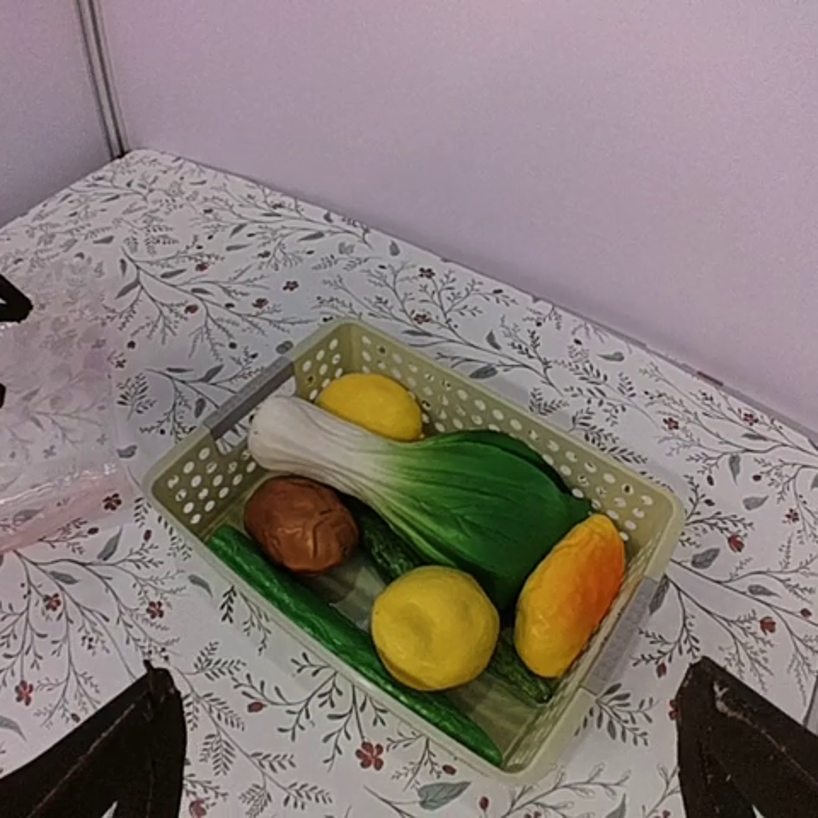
**Is a rightward move of the leafy green vegetable seen at <454, 495> required to bring it in line with the stationary gripper?**
No

**Which side of the gripper jaws is the dark green cucumber seen at <300, 605> on in the image, right or left?**
Left

